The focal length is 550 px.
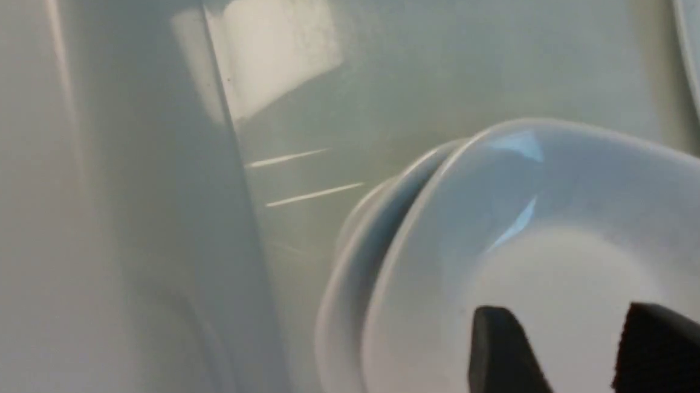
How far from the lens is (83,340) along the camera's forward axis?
0.218 m

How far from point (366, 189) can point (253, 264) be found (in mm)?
57

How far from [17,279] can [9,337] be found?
2.2 cm

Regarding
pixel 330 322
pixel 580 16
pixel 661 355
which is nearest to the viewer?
pixel 661 355

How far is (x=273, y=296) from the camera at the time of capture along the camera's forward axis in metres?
0.224

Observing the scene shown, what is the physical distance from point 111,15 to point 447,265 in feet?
0.604

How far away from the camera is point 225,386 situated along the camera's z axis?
0.216 meters

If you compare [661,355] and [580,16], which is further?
[580,16]

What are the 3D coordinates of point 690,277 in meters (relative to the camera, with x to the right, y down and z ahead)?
(0.141, 0.034, 0.223)

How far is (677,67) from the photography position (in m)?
0.258

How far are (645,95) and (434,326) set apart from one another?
15.0 centimetres

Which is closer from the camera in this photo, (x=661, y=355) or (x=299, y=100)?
(x=661, y=355)

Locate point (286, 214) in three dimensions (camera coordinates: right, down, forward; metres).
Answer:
(-0.027, 0.008, 0.233)

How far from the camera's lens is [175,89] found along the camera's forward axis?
0.802ft

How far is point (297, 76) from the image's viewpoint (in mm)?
249

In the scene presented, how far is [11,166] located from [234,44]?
10.6cm

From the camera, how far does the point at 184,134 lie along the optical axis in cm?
24.0

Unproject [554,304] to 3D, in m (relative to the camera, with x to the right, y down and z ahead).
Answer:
(0.082, 0.044, 0.218)

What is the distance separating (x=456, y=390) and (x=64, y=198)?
6.91 inches

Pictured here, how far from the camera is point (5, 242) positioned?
226 millimetres

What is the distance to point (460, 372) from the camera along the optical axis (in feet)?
0.689

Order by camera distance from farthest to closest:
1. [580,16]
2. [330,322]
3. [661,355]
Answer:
[580,16], [330,322], [661,355]

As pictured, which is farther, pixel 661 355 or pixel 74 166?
pixel 74 166
